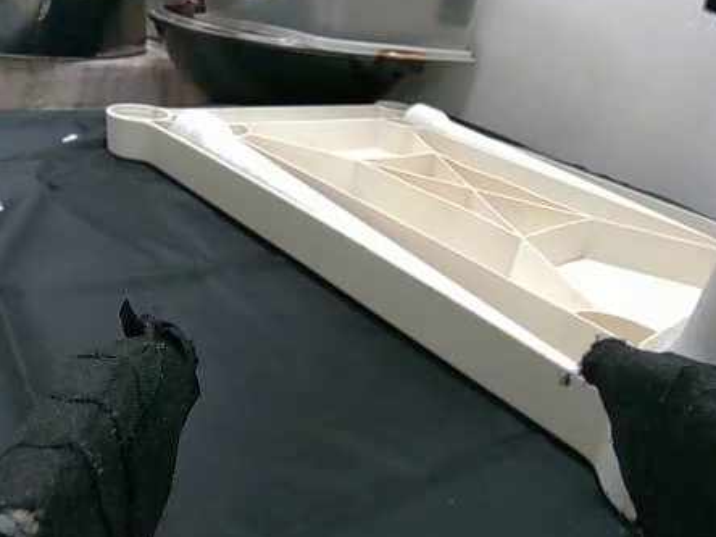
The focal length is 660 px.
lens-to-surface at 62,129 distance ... 58.5 centimeters.
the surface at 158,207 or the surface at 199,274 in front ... The surface at 199,274.
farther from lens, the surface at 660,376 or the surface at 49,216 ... The surface at 49,216.
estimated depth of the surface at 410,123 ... 69.8 centimeters.
